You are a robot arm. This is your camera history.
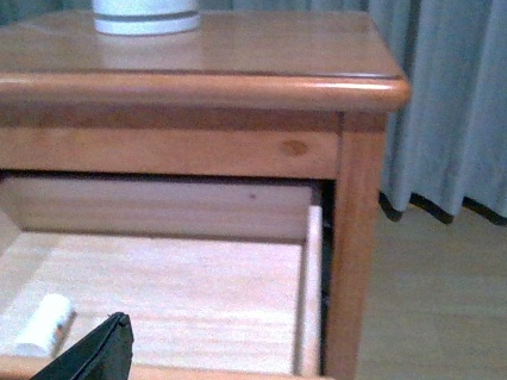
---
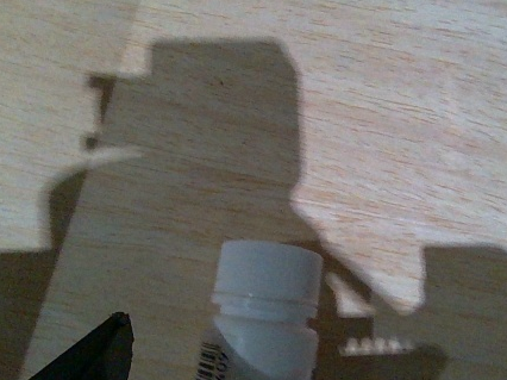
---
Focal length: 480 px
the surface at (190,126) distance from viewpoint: 5.9 inches
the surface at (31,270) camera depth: 5.5 inches
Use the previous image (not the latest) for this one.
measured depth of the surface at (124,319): 3.9 inches
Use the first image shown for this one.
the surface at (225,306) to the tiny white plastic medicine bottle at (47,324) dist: 5.5 inches
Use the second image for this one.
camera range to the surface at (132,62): 6.1 inches
